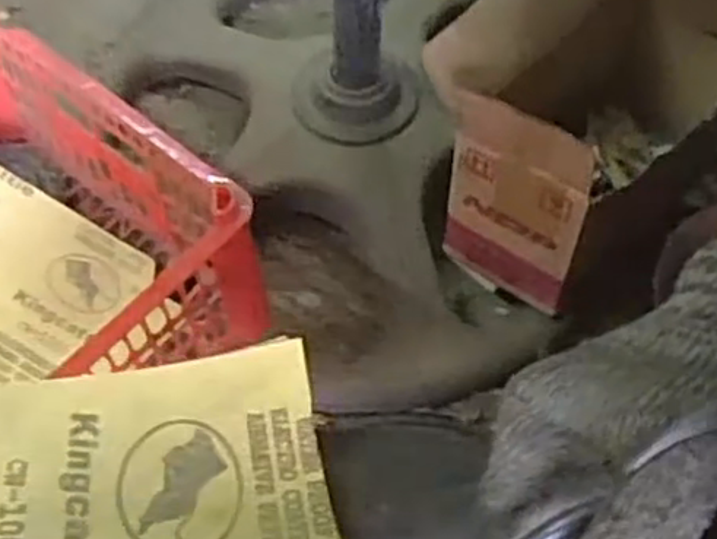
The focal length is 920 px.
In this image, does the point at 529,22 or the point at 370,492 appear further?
the point at 529,22

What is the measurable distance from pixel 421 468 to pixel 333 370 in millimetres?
334

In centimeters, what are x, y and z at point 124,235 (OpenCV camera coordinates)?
(-18.1, -2.4, 72.4)

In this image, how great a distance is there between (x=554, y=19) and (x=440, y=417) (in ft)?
0.94

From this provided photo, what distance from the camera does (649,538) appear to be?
248 millimetres

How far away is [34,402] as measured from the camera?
0.34 meters

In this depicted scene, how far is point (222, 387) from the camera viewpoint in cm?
35.2

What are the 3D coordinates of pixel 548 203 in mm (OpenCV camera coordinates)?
(123, -41, 605)

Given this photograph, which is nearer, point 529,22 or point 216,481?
point 216,481

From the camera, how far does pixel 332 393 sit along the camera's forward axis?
677 mm

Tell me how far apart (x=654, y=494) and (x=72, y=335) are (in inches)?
19.93

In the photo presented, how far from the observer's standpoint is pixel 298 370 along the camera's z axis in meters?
0.36

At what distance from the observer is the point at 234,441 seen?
33.4 cm

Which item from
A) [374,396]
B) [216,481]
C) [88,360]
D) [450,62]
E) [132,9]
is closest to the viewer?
[216,481]

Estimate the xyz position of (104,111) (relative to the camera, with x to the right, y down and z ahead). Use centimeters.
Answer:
(-17.0, -10.4, 63.6)

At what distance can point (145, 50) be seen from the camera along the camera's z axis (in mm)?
846

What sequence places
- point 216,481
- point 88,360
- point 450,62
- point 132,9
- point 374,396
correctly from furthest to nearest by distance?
point 132,9 > point 374,396 > point 450,62 > point 88,360 > point 216,481

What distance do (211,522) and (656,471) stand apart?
147mm

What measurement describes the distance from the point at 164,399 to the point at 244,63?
1.630ft

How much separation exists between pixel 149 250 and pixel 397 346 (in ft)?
0.67

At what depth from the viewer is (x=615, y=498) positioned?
26.0 cm

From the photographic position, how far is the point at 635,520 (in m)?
0.25
